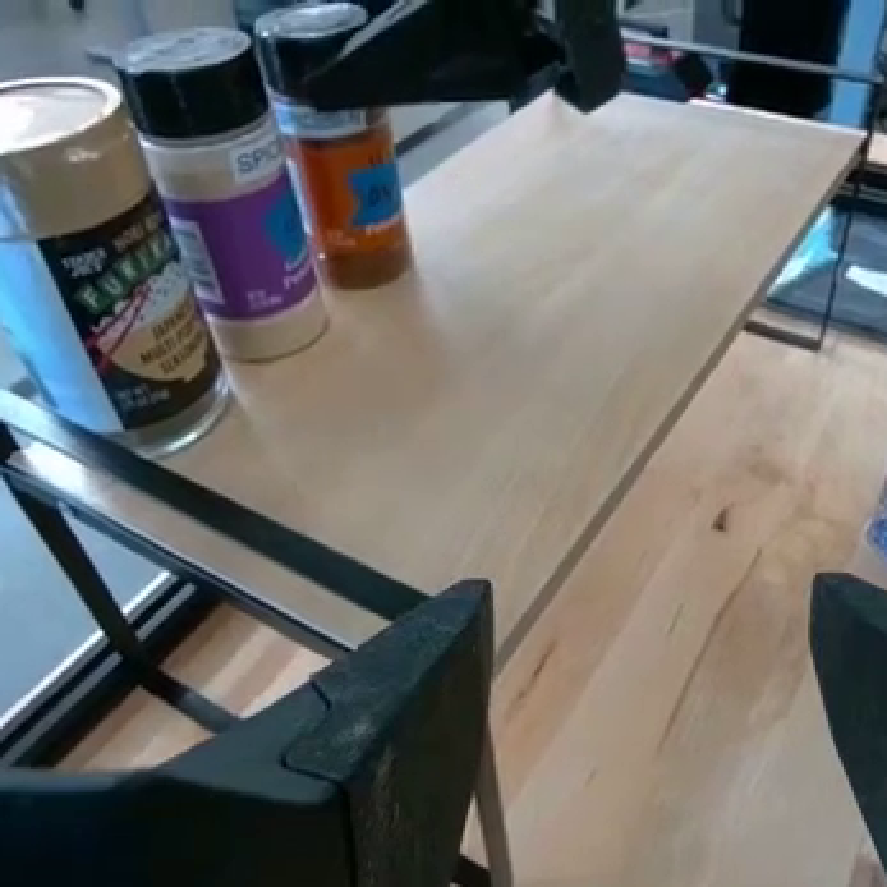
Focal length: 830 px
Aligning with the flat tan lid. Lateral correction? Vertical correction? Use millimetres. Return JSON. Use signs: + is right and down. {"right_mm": -155, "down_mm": -58}
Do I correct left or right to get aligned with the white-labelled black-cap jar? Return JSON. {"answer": "left"}
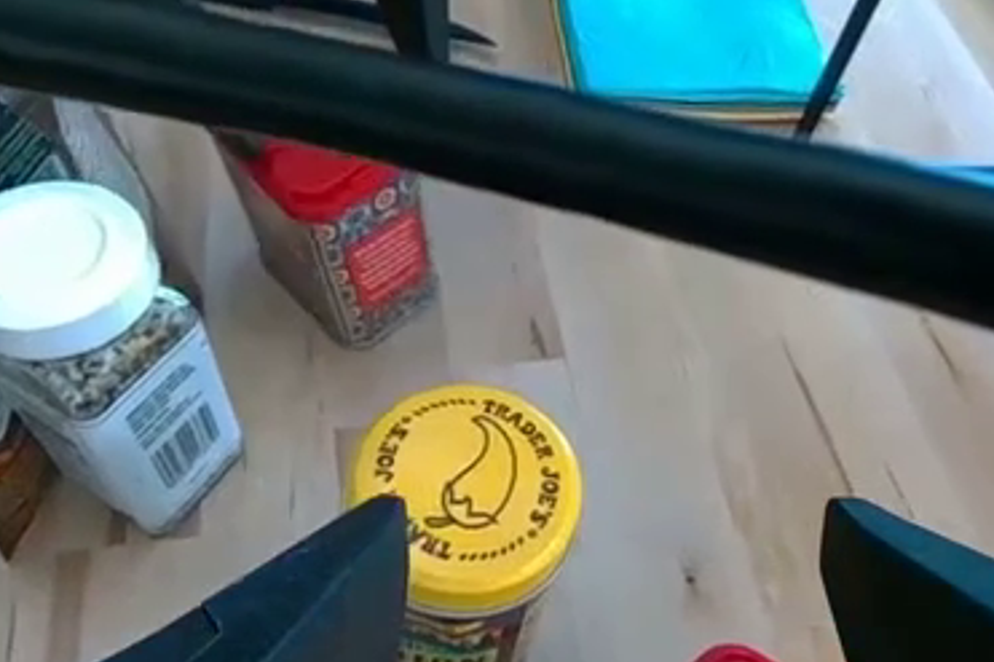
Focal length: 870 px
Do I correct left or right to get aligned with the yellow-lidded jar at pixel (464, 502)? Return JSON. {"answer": "left"}
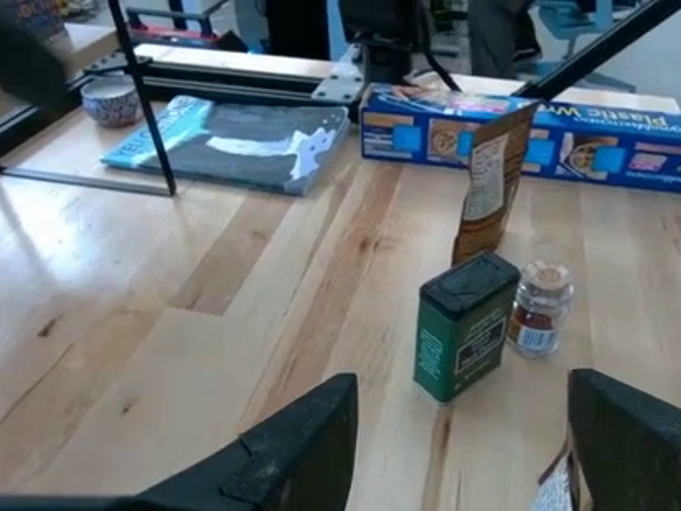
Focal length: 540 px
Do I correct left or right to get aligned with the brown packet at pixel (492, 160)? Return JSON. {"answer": "right"}
